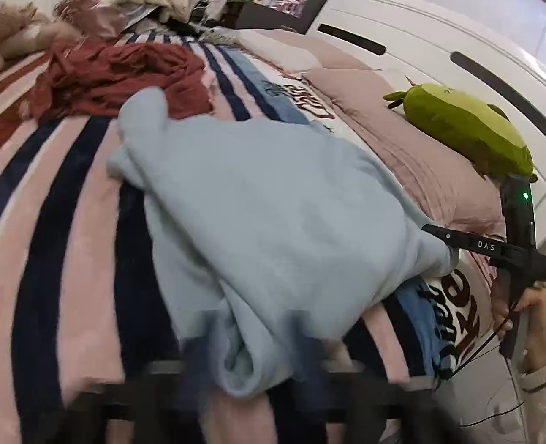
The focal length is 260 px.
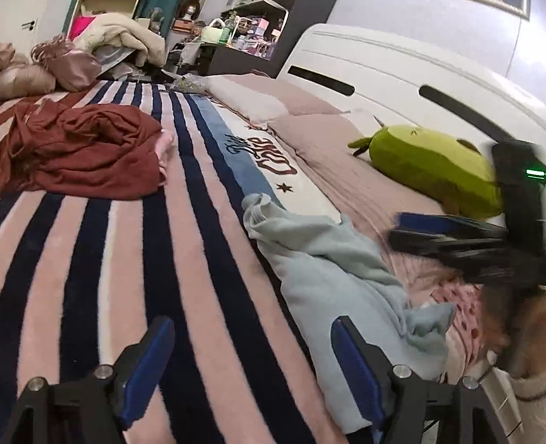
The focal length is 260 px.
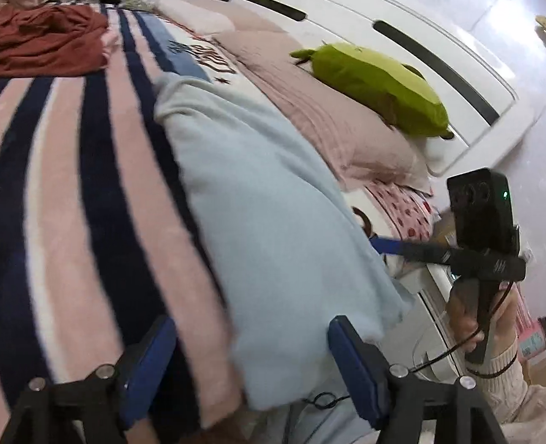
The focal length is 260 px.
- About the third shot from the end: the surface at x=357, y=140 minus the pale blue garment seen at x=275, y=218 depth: 33.8 cm
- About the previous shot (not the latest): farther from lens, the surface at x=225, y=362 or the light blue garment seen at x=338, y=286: The light blue garment seen at x=338, y=286
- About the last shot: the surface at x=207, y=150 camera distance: 17.4 cm
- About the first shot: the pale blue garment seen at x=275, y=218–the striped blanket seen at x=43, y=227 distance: 16.6 cm
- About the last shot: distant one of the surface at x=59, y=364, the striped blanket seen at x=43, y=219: The striped blanket seen at x=43, y=219
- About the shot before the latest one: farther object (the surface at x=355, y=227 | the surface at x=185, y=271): The surface at x=355, y=227
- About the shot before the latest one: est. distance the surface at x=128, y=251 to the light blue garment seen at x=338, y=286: 20.5 cm
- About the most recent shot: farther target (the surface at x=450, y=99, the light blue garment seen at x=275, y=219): The surface at x=450, y=99
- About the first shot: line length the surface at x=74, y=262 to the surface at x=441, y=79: 105.5 cm
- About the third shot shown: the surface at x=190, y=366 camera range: 11.5 cm
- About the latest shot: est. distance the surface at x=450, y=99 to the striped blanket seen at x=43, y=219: 92.1 cm
